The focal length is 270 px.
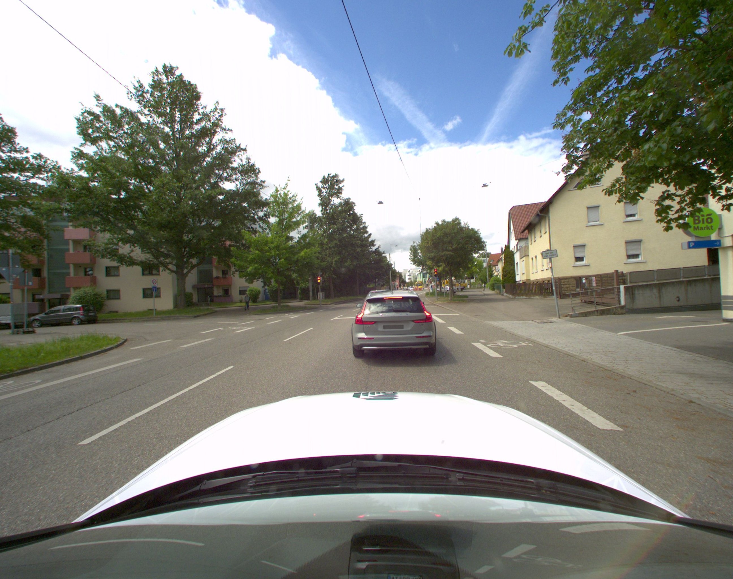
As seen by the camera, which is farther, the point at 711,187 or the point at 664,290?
the point at 664,290

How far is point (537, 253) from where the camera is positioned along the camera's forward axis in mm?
27884

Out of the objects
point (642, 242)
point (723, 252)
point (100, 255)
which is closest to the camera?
point (723, 252)

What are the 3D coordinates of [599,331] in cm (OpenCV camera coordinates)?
(708, 133, 850)

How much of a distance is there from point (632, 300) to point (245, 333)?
16960 millimetres

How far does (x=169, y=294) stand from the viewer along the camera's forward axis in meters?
33.4

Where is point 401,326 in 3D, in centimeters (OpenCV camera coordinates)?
(60, 76, 551)

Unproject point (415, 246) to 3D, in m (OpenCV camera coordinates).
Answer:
(6.57, -6.08, 41.33)

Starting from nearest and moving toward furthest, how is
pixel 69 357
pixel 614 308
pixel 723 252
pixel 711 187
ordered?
pixel 711 187
pixel 69 357
pixel 723 252
pixel 614 308

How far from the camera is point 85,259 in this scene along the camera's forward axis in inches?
1230

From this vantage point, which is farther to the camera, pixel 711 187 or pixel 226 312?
pixel 226 312

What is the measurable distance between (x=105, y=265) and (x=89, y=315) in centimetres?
1575

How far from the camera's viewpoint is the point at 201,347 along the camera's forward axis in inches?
345

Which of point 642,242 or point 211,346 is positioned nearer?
point 211,346

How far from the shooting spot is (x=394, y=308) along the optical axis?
284 inches

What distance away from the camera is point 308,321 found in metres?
15.5

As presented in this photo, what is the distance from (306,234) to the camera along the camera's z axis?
2573 cm

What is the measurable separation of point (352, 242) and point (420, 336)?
29.8 metres

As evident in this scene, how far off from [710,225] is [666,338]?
576 cm

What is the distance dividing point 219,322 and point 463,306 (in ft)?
52.3

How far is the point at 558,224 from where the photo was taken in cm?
2222

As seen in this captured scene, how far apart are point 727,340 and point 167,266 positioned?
36206 mm

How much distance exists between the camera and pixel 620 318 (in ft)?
35.4
